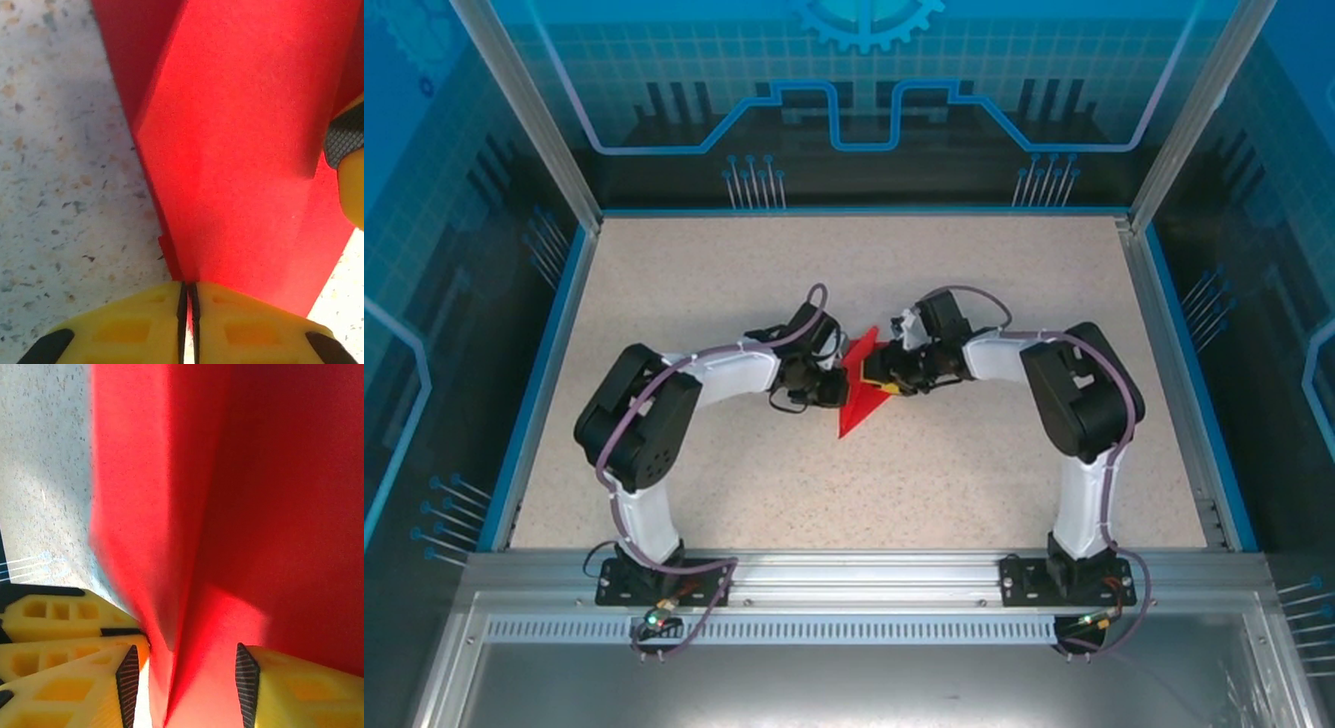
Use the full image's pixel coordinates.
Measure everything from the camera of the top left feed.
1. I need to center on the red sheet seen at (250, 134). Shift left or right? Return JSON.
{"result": "right"}
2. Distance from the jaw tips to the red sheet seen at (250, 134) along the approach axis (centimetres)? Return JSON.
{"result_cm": 2.8}
